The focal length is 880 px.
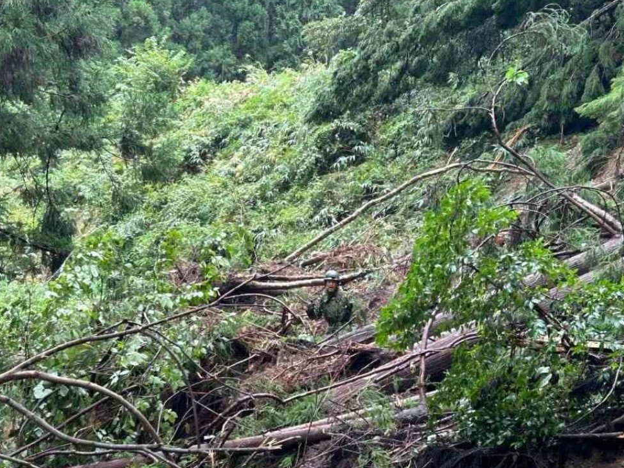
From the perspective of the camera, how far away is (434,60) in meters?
10.3

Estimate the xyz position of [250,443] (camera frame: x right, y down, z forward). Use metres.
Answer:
(-0.33, 1.11, 4.58)

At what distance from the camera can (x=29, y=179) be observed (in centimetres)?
961

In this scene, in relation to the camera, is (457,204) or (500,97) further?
(500,97)

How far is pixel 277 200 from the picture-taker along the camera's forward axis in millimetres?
13611

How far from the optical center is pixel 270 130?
54.2ft

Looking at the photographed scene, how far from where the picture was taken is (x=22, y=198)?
9202 mm

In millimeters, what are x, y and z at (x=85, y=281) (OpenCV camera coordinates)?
(-1418, 302, 5511)

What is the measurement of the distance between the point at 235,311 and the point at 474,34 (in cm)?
539

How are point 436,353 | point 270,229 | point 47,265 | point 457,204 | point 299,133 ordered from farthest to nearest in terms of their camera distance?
1. point 299,133
2. point 270,229
3. point 47,265
4. point 436,353
5. point 457,204

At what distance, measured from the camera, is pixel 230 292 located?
5.31 metres

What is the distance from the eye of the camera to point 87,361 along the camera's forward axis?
16.5 feet

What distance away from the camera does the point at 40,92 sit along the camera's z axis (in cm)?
840

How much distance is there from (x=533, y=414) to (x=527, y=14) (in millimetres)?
6045

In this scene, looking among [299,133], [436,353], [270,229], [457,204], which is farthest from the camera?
[299,133]

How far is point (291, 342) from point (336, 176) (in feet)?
23.3

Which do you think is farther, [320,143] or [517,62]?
[320,143]

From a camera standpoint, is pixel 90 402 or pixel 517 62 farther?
pixel 517 62

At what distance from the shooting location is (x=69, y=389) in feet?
15.9

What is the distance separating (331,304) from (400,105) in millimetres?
7032

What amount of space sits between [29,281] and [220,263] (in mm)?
5262

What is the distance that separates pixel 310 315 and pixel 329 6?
76.3ft

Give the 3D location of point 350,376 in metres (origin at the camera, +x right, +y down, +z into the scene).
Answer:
(0.24, 0.88, 5.40)
